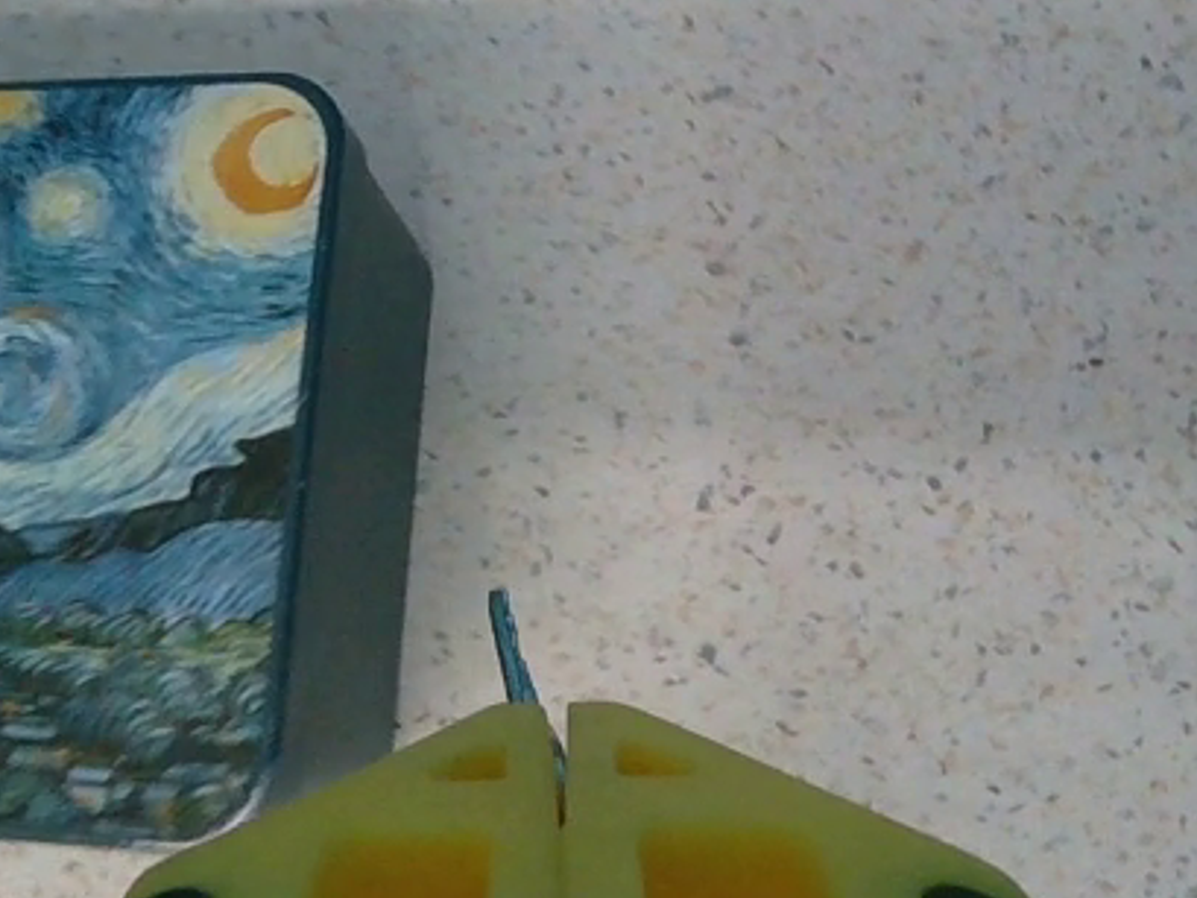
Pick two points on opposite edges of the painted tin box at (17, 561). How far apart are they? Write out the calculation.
Real size ≈ 12.8 cm
Opposite edges: (17, 89), (17, 835)
Apparent size = 835 - 89 = 746 px
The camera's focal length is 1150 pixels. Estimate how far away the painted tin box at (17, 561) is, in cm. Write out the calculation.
Depth = focal length × real size / apparent size = 1150 × 12.8 / 746 = 19.7 cm
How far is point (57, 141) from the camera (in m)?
0.20
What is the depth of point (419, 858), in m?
0.07
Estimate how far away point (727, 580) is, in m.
0.24
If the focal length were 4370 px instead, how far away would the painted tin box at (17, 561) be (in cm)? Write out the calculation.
Depth = focal length × real size / apparent size = 4370 × 12.8 / 746 = 75.0 cm
